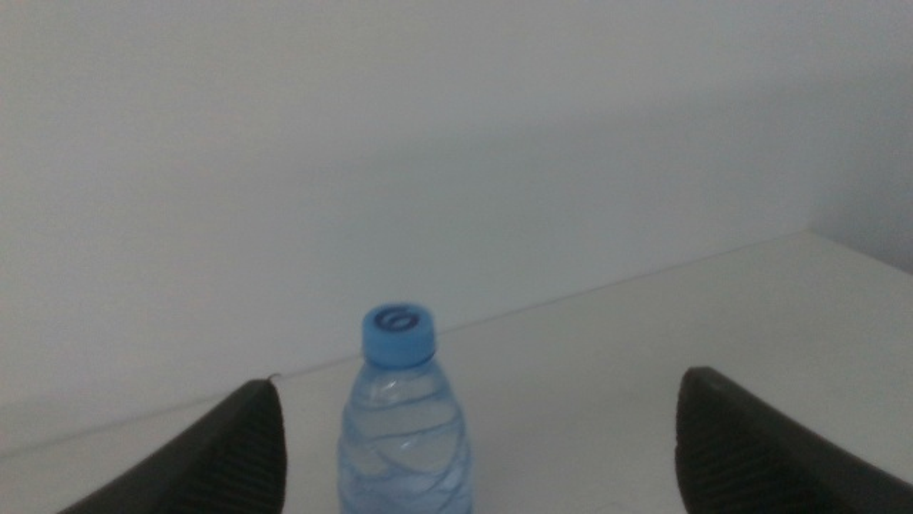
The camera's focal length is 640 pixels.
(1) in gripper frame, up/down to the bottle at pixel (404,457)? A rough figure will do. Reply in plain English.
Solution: According to the wrist camera, the bottle at pixel (404,457) sits relative to the claw's center line at 11 centimeters down.
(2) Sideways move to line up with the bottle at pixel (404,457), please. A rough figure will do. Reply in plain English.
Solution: Lining my fingers up with the bottle at pixel (404,457) takes a sideways move of 3 centimeters to the left.
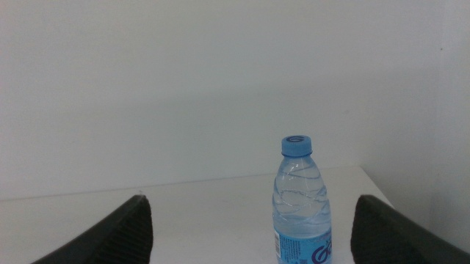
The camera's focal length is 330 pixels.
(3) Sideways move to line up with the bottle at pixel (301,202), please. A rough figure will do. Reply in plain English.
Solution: Lining my fingers up with the bottle at pixel (301,202) takes a sideways move of 7 centimeters to the right.
